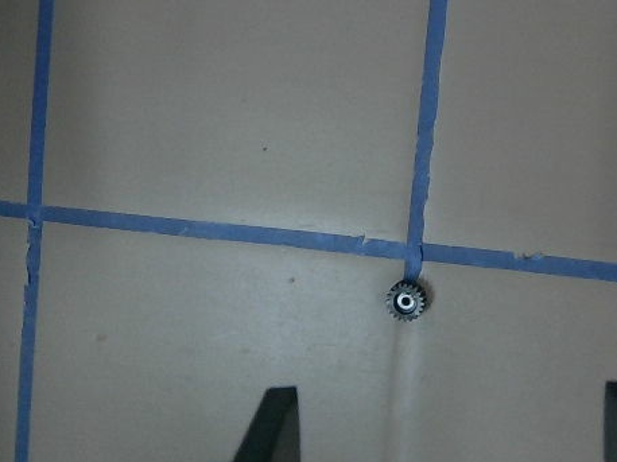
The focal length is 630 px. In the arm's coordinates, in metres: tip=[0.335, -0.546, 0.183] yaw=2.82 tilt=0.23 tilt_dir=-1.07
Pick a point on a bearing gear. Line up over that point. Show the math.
Bearing gear: at (407, 298)
Spot straight below the gripper: (484, 301)
Gap right in the picture ≈ -0.042 m
Gap up in the picture ≈ 0.002 m
Picture right, in the arm's axes = (cos(yaw), sin(yaw)) = (cos(2.82), sin(2.82)) = (-0.949, 0.316)
Picture up, in the arm's axes = (-sin(yaw), cos(yaw)) = (-0.316, -0.949)
Move = gap right · picture right + gap up · picture up = -0.042 · (-0.949, 0.316) + 0.002 · (-0.316, -0.949) = (0.039, -0.015) m
Target = tip + move = (0.335, -0.546) + (0.039, -0.015) = (0.374, -0.561) m
Length of the move = √(0.039² + (-0.015)²) = 0.042 m
Lined up already (within 0.02 m)? 0.042 ≥ 0.02, so no
